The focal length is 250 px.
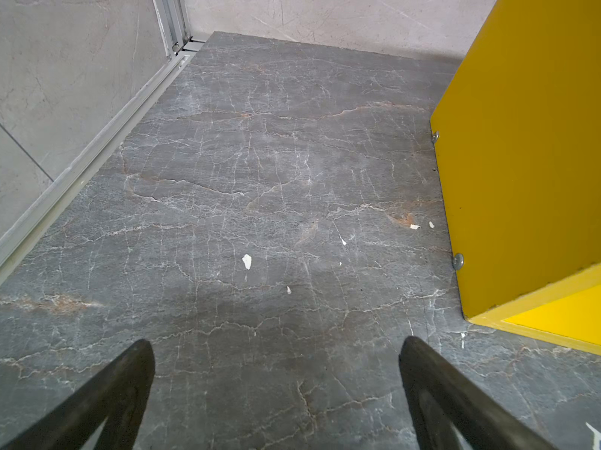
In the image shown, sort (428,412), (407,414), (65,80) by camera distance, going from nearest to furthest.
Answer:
(428,412) → (407,414) → (65,80)

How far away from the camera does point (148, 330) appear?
145 millimetres

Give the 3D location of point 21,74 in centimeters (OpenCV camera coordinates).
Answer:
(-25.1, -12.6, 19.7)

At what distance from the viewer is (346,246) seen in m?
0.189

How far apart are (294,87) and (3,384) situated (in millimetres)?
325

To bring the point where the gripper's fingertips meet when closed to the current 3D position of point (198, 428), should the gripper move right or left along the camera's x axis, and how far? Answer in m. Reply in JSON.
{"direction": "left", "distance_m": 0.041}

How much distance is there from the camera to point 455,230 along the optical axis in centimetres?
19.9

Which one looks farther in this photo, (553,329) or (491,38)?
(491,38)

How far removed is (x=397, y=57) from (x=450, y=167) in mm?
216

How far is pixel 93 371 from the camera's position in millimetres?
131

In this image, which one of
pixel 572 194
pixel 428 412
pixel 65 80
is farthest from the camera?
pixel 65 80

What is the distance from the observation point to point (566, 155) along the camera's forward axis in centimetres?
12.6

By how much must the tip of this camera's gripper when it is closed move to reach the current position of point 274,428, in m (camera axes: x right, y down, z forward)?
(-0.004, 0.049, 0.034)

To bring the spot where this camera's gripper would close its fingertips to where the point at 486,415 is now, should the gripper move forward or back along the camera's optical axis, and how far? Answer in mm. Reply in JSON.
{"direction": "back", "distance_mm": 29}

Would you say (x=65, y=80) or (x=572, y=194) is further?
(x=65, y=80)

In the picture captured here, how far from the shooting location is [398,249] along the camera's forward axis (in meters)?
0.193

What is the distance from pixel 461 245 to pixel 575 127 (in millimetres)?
85

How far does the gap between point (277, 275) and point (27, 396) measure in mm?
145

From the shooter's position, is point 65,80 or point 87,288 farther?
point 65,80

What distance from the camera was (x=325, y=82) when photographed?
305mm

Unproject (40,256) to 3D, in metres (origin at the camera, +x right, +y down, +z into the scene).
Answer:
(-0.179, 0.021, 0.158)

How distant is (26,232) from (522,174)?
395 millimetres

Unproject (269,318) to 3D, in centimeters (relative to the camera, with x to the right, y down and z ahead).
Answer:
(-2.0, 5.3, 15.7)

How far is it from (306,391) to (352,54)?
14.71 inches

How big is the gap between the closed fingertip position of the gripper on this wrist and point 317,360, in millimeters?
61

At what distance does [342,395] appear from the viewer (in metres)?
0.141

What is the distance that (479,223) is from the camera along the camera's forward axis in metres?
0.174
